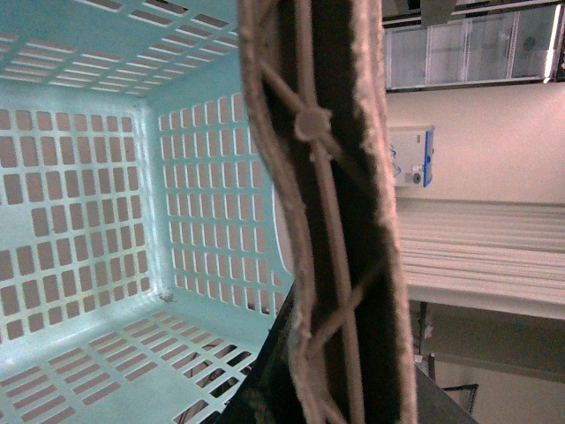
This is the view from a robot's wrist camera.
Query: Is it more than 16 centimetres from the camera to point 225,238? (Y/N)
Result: Y
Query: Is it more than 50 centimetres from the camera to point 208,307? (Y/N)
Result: N
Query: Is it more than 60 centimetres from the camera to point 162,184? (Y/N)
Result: N
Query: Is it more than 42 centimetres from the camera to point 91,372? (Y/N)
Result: N
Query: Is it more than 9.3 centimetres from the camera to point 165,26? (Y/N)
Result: Y
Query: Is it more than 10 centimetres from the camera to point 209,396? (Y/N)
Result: Y
